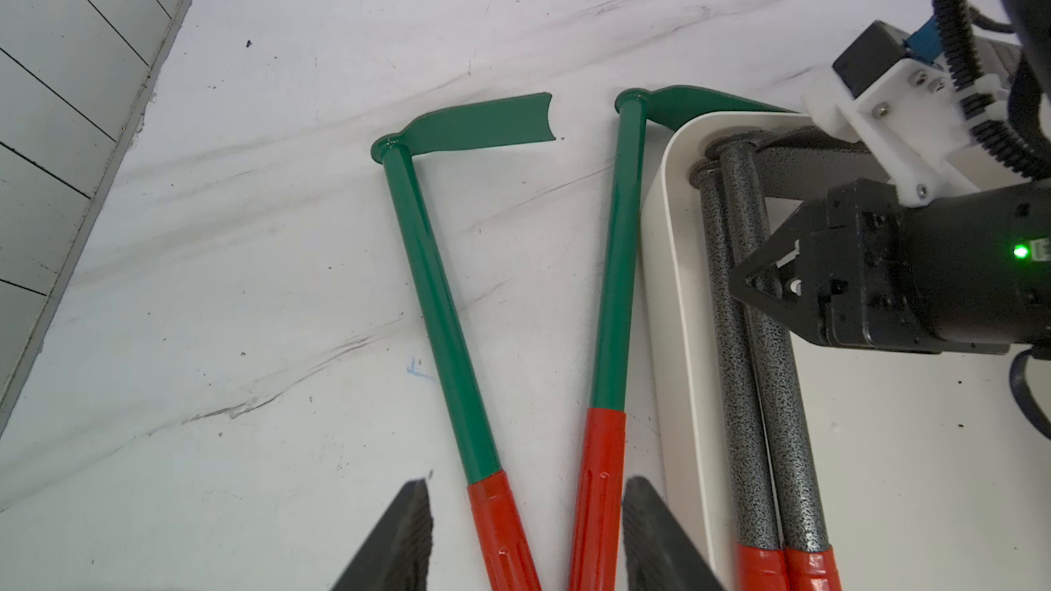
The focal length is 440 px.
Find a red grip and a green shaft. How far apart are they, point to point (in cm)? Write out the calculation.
Red grip: pixel (499, 528), depth: about 24.4 cm
Green shaft: pixel (464, 402), depth: about 26.7 cm
Gap in the image plane: about 6.2 cm
Depth gap = 26.7 - 24.4 = 2.3 cm
Distance = sqrt(gap in the image plane^2 + depth gap^2) = sqrt(6.2^2 + 2.3^2) = 6.6 cm
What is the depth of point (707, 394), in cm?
29.0
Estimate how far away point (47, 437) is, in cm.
26.5
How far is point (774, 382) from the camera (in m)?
0.256
